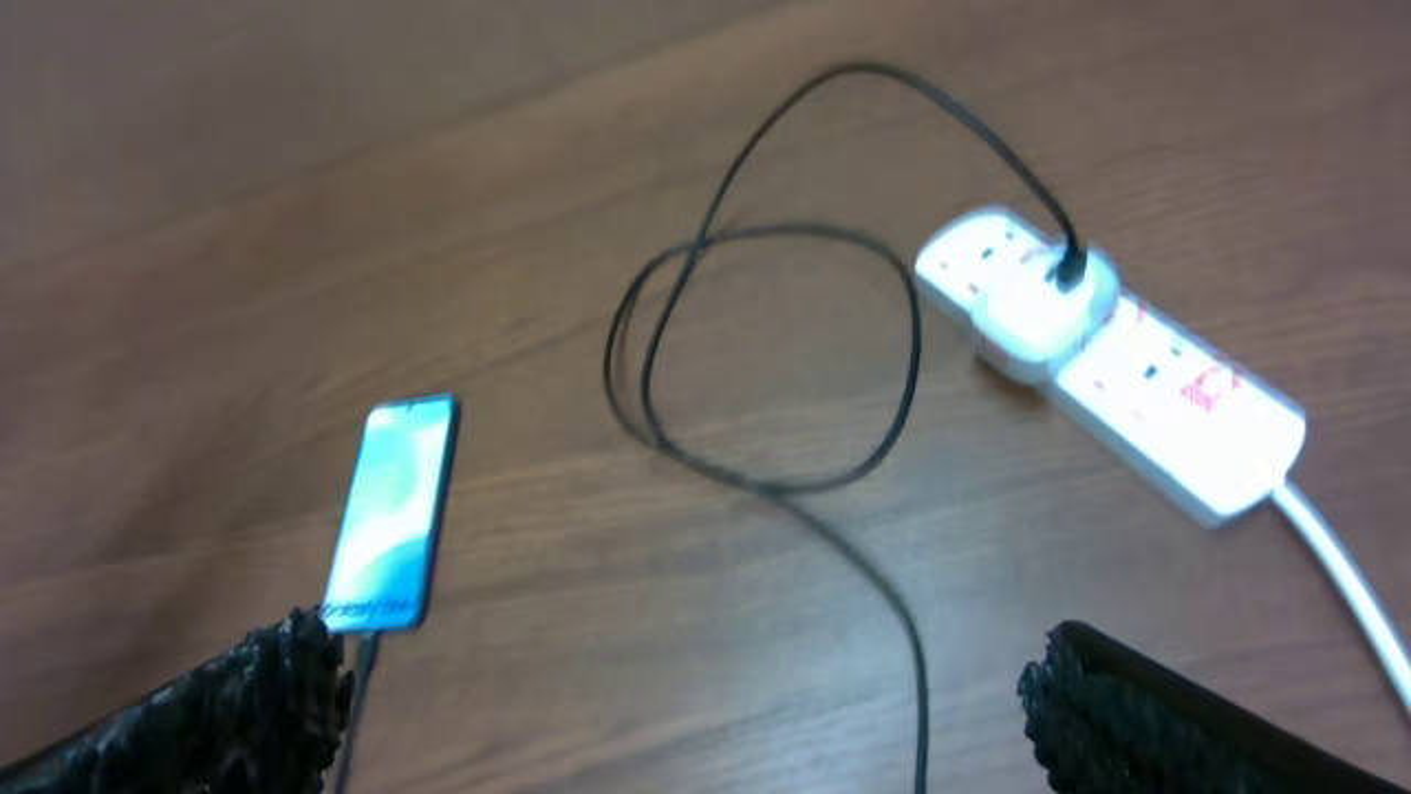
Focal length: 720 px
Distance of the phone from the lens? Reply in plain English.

It's 0.460 m away.

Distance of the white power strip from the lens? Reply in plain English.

It's 0.339 m away.

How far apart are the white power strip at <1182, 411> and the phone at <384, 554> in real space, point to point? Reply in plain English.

roughly 0.461 m

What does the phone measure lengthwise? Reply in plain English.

My estimate is 0.158 m.

